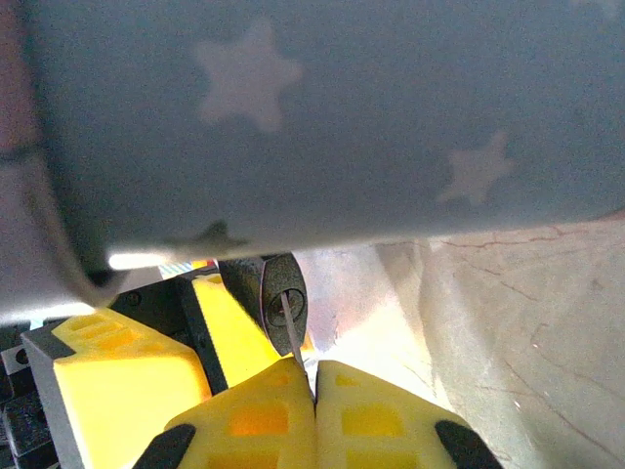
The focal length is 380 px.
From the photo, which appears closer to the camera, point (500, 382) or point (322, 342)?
point (500, 382)

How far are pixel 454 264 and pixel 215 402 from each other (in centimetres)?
5.6

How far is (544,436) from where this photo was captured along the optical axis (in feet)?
0.208

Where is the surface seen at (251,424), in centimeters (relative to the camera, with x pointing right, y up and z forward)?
(-1.0, -3.3, 6.6)

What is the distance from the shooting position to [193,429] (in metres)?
0.062

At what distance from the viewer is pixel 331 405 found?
6.8 centimetres

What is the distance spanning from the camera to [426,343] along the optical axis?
0.314 ft

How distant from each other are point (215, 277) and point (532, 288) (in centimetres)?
12.3

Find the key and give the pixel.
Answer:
[292,337]

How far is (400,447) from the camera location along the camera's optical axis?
0.058m

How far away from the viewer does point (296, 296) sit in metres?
0.124

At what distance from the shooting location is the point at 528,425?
0.066 m

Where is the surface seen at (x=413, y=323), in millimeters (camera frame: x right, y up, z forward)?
(28, -23, 100)

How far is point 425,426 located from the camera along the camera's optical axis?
0.062 meters

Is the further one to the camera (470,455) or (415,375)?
(415,375)

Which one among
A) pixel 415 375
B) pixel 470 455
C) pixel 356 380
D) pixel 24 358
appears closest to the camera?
pixel 470 455

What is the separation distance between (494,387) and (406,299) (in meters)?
0.033

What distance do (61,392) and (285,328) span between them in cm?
6.2
